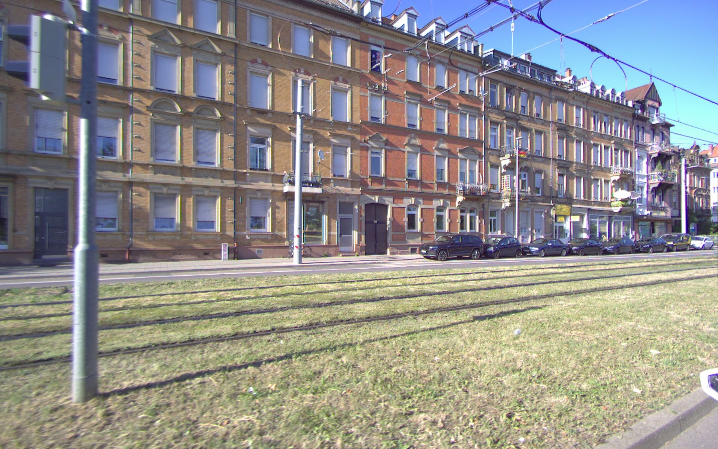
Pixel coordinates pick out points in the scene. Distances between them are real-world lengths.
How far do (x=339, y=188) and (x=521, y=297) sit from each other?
1842 cm

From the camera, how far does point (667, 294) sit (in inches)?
308

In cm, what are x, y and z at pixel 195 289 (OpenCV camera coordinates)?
(-387, 139, 858)

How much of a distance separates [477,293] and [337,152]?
61.9ft

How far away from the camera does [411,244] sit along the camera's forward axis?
2804cm

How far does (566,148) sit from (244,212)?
1281 inches

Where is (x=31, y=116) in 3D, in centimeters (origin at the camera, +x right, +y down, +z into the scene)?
(-1573, -507, 1752)

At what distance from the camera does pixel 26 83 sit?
272 cm

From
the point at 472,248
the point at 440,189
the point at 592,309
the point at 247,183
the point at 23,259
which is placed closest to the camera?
the point at 592,309

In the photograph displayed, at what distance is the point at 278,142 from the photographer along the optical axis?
23141 millimetres

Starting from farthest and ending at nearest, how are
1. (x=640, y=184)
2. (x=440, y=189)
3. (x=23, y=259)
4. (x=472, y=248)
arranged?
1. (x=640, y=184)
2. (x=440, y=189)
3. (x=472, y=248)
4. (x=23, y=259)

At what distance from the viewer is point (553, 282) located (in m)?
9.99

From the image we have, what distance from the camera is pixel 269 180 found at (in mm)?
22792

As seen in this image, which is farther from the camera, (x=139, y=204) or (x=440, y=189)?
(x=440, y=189)

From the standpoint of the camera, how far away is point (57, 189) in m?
18.0

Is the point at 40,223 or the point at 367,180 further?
the point at 367,180

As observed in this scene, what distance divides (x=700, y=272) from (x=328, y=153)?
19.4 meters

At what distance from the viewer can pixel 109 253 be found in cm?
1888

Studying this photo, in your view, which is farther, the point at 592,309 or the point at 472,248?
the point at 472,248

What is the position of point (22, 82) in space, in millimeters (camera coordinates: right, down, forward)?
(-2503, -1022, 2716)

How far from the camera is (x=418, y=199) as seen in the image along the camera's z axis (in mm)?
28367

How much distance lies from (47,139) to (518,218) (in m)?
34.2

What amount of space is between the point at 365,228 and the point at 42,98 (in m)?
23.7
